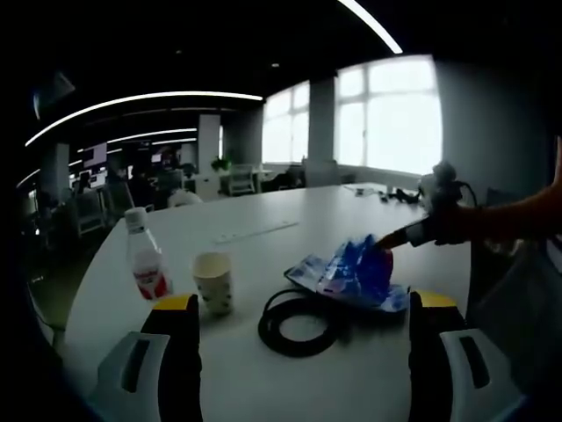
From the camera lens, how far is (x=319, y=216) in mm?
747

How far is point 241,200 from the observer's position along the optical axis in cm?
101.6

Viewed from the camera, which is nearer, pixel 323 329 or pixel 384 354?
pixel 384 354

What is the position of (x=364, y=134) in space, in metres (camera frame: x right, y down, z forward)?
(0.972, -1.205, 2.468)

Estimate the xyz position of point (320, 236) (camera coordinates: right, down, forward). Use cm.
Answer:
(6.5, 6.0, 56.2)

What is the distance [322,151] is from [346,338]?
3202 millimetres

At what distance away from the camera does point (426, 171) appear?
1.904 m

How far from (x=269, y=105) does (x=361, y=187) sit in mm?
3760

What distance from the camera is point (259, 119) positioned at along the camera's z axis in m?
4.411

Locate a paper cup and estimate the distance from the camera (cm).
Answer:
(214, 280), 21.4 cm

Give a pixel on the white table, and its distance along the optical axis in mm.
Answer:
(291, 215), 748 mm

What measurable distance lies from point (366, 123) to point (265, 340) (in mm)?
2871

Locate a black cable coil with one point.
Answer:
[295,323]

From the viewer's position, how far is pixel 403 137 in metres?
2.034

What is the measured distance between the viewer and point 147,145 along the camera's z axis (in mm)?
2207

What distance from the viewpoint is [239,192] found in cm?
329.3

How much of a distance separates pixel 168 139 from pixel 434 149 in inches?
252.55

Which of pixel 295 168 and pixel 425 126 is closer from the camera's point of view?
pixel 425 126

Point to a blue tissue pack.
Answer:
(357, 268)

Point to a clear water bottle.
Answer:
(147, 259)

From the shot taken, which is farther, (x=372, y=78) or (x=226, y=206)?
(x=372, y=78)

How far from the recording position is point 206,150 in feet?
16.178
